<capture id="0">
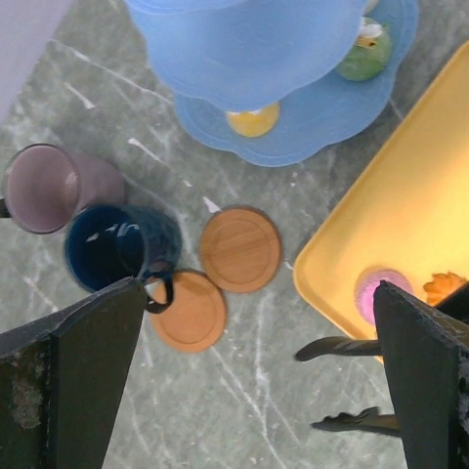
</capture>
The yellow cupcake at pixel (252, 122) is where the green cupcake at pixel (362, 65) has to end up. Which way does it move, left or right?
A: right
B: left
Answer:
B: left
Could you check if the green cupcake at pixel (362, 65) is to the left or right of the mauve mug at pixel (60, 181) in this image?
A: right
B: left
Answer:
A: right
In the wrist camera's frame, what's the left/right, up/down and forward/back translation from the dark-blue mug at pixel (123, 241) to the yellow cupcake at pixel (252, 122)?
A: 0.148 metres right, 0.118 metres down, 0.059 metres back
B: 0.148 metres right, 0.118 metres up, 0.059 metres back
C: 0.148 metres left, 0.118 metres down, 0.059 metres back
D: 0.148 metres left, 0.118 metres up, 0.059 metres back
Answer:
B: 0.148 metres right, 0.118 metres up, 0.059 metres back
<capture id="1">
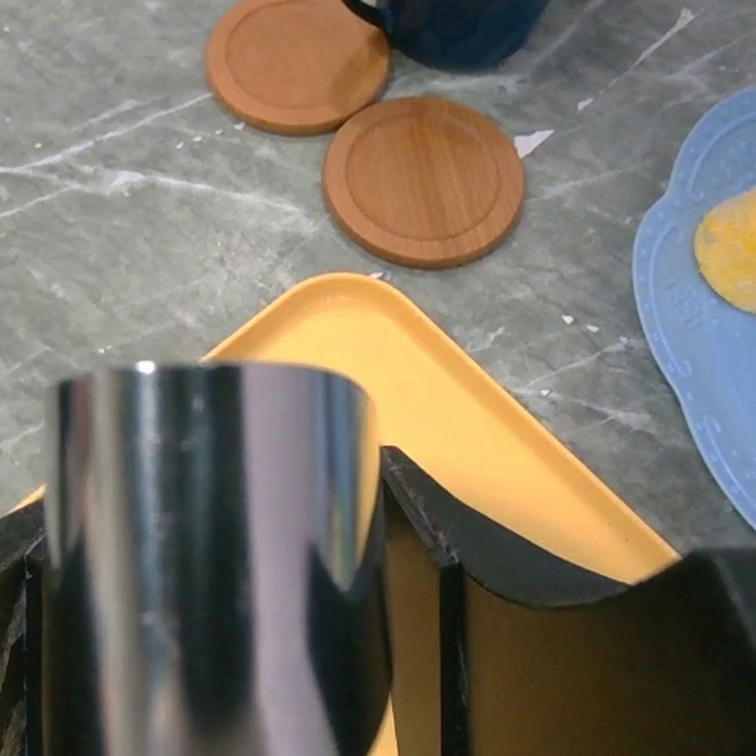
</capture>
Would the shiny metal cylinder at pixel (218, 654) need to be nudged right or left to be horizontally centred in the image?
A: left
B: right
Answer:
B: right
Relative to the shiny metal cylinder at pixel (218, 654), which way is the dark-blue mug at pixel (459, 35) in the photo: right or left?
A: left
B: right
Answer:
B: right
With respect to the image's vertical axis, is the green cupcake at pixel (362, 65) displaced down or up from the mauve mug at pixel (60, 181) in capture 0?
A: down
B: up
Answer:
B: up
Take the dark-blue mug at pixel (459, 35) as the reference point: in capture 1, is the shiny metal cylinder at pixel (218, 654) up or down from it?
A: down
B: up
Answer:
A: down
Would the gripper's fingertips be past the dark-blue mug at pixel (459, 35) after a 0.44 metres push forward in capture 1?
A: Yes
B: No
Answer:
A: Yes
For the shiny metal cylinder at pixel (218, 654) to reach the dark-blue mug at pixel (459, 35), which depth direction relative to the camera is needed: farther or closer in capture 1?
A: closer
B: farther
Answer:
B: farther
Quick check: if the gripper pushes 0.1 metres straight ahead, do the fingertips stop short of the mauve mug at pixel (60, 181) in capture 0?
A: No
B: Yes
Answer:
B: Yes
